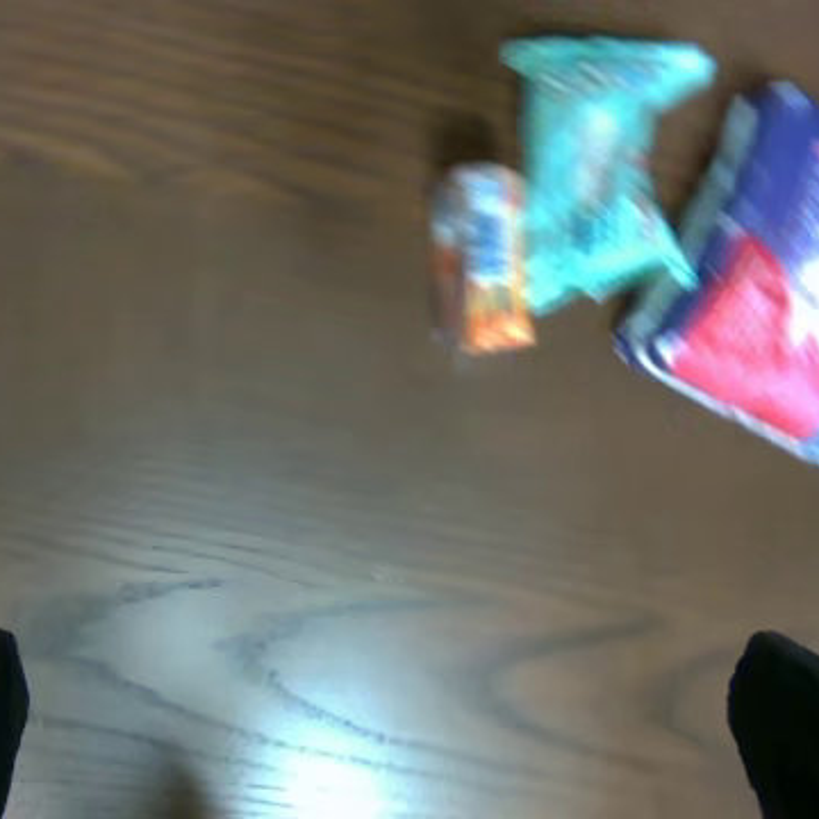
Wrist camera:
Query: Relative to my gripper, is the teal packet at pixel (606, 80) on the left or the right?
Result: Going by the photo, right.
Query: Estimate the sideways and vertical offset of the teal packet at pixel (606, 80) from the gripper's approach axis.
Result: The gripper should go 99 mm right and 61 mm up.
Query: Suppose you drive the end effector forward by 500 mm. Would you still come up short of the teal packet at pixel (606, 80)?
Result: no
